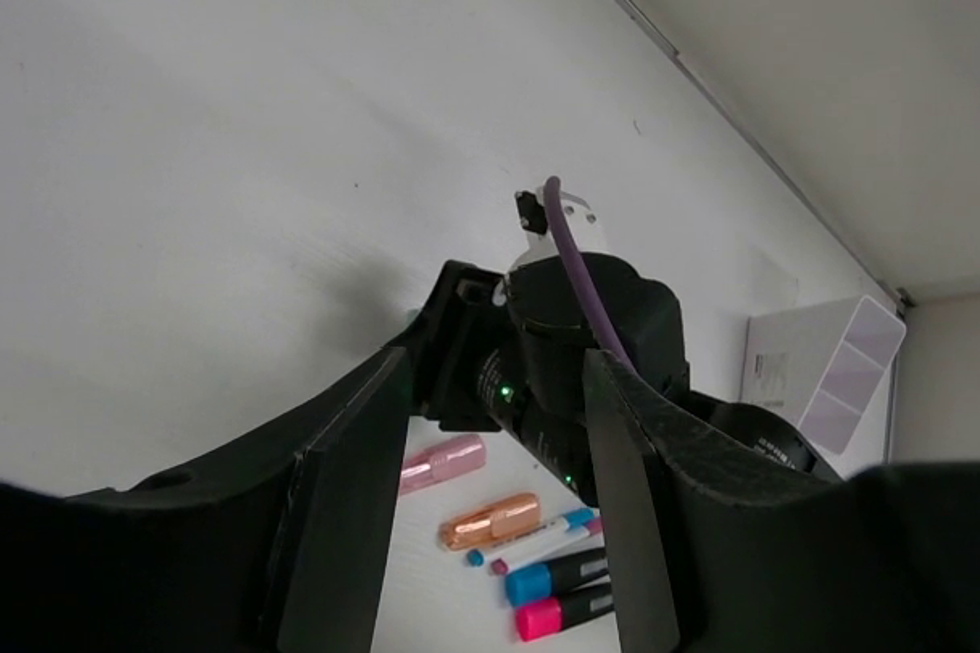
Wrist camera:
1. can u tell if the marker at (553, 615) is left or right of gripper
right
2. Camera distance of the marker at (553, 615)? Answer in millimeters.
490
